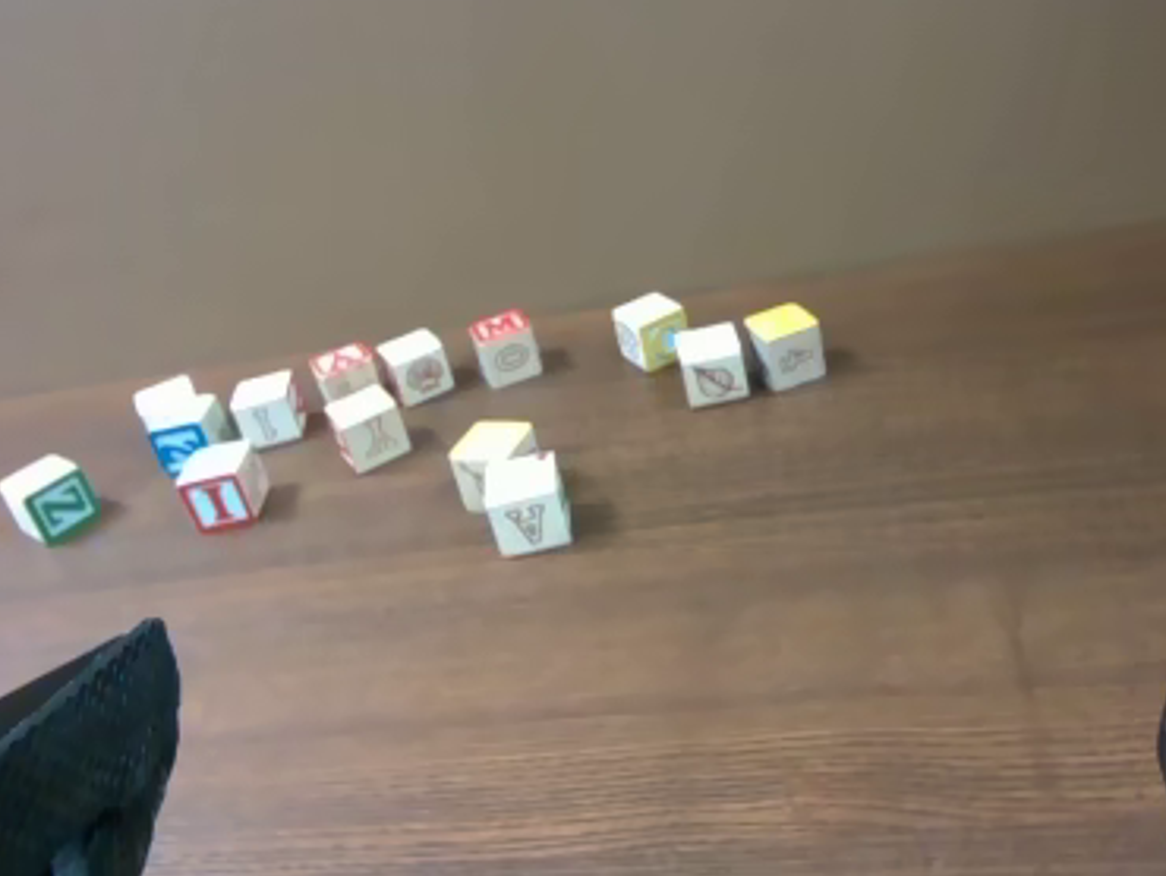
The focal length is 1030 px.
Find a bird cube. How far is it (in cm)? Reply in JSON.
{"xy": [45, 489], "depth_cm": 50.9}
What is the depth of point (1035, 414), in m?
0.454
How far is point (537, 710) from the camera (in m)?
0.349
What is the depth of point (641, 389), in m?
0.544
